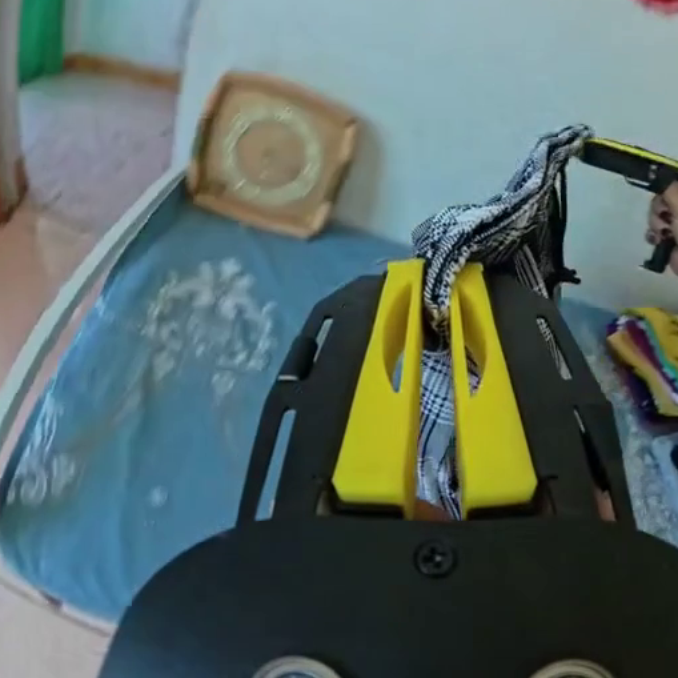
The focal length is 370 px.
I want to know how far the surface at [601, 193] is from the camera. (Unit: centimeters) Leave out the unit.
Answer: 81.7
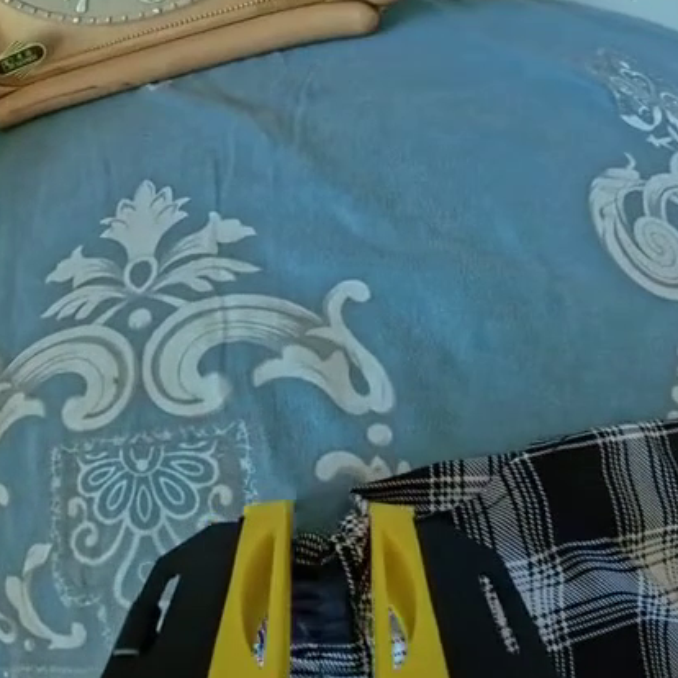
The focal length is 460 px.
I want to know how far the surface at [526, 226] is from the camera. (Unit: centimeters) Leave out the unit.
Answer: 23.8
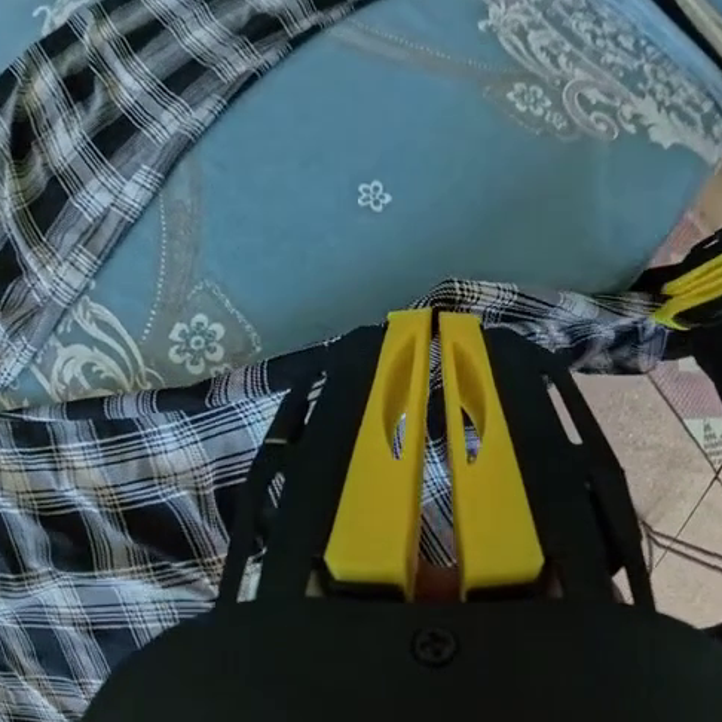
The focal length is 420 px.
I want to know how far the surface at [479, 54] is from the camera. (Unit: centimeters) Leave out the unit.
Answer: 29.1
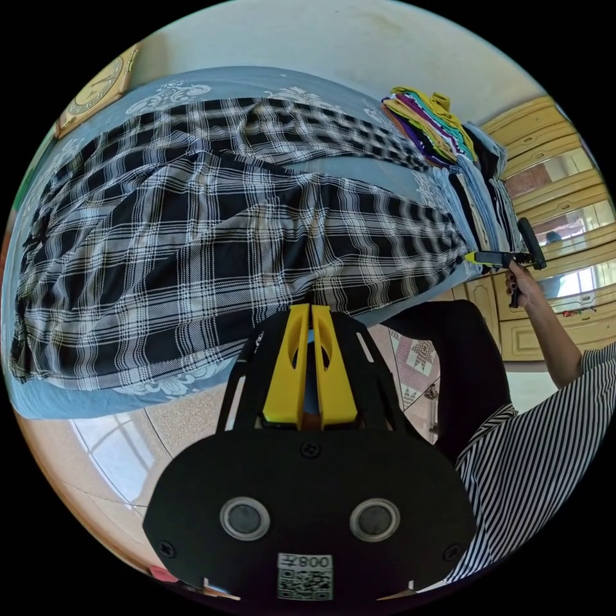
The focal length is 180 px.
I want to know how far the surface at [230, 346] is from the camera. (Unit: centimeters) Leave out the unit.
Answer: 15.6
